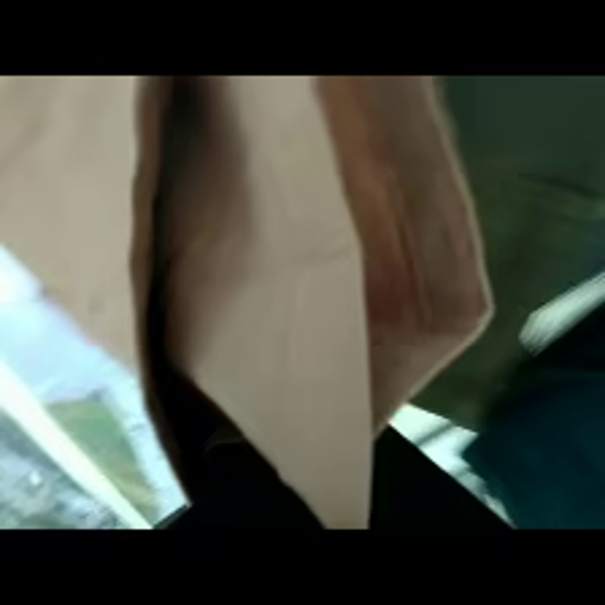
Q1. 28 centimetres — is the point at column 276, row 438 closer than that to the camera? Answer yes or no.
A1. Yes

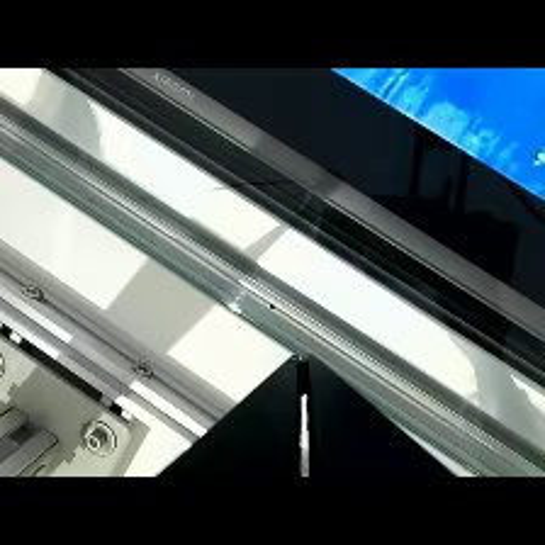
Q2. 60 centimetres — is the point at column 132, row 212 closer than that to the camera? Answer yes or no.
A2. Yes

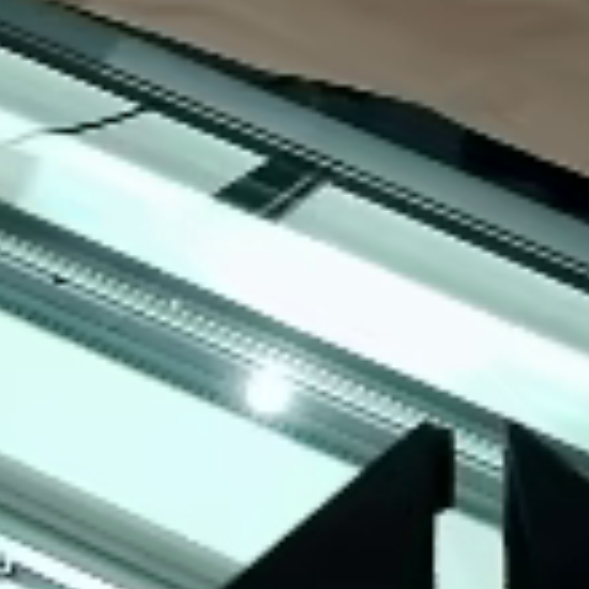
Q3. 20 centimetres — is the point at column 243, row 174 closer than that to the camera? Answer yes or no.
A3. No

